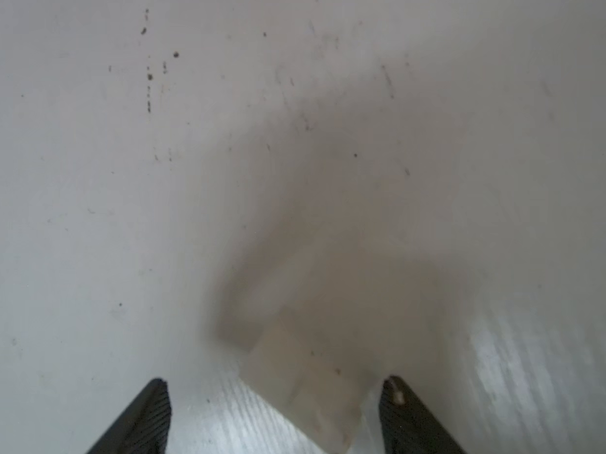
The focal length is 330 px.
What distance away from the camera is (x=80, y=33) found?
117mm

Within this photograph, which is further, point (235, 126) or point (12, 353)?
point (12, 353)

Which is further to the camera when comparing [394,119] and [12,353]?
[12,353]

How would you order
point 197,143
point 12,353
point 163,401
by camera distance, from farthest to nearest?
point 12,353 > point 197,143 > point 163,401

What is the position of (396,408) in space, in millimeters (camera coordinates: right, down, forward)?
(23, 43, 88)

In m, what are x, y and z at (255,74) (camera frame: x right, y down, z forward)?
(-0.016, -0.047, 0.104)

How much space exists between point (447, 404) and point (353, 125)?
80 mm

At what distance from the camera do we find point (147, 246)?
11.7cm

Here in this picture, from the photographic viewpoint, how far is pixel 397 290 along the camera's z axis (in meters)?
0.10

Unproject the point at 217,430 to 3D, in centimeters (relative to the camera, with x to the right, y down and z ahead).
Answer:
(-3.0, 6.7, 11.6)

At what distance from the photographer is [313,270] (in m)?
0.10

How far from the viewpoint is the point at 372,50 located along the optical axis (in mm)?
97

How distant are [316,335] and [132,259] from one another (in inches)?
2.81

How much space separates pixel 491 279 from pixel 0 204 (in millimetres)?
186

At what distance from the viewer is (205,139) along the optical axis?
0.11 meters

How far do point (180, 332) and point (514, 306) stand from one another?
0.10 m

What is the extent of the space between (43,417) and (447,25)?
19.9cm

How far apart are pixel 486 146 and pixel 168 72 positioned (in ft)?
0.34

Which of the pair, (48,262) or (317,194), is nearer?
(317,194)

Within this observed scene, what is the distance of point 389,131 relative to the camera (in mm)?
98

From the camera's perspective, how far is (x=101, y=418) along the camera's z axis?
0.413 feet

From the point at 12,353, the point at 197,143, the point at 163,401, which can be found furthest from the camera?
the point at 12,353

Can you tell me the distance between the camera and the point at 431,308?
9.9 cm
